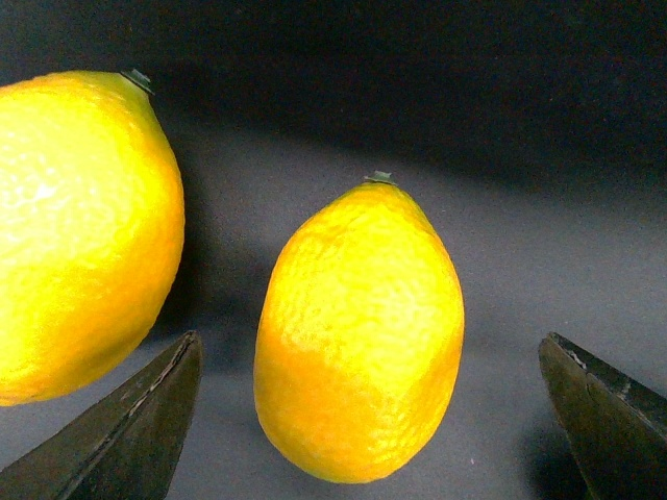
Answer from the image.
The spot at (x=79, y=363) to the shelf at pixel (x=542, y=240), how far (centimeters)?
14.8cm
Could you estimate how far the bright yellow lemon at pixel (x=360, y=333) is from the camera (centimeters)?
9.2cm
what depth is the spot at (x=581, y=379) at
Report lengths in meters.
0.085m
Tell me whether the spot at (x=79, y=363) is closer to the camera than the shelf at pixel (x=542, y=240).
yes
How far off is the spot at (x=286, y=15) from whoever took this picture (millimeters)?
146mm
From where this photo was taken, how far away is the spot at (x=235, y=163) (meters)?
0.146m
